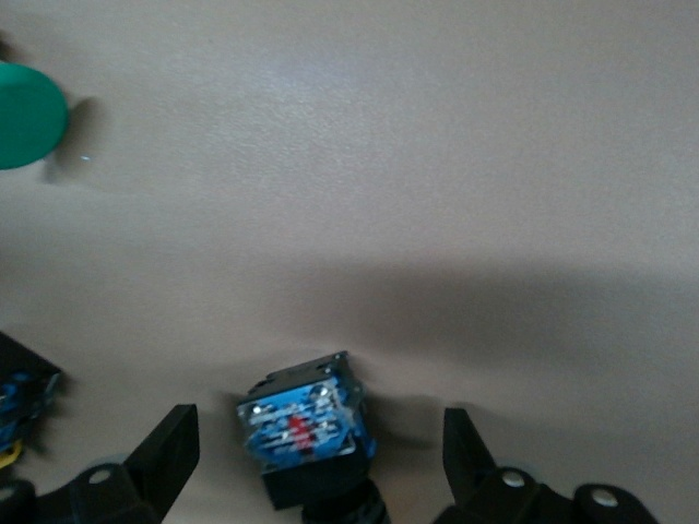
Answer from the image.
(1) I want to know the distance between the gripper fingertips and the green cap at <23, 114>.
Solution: About 15 centimeters from the green cap at <23, 114>.
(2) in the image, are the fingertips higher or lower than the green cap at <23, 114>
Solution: In the image, the fingertips appear lower than the green cap at <23, 114>.
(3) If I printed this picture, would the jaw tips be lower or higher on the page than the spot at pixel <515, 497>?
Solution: The jaw tips are higher in the picture.
